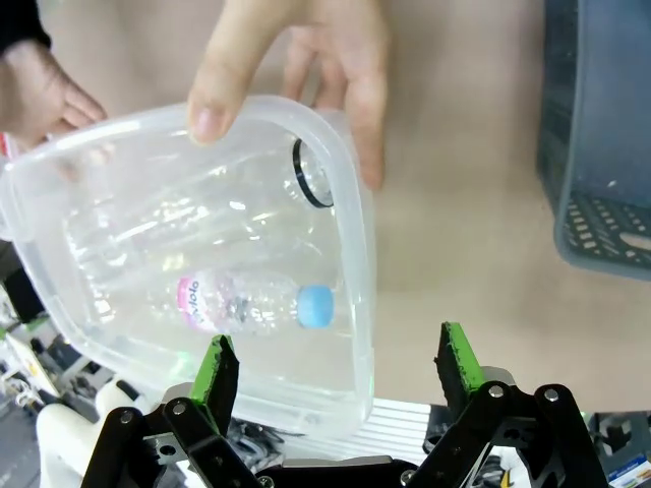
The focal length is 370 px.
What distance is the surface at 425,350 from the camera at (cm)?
40.2
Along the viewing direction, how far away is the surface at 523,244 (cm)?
30.9
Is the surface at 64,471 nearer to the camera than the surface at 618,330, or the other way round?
surface at 618,330
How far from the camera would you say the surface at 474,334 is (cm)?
37.2
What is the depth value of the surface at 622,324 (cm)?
30.4
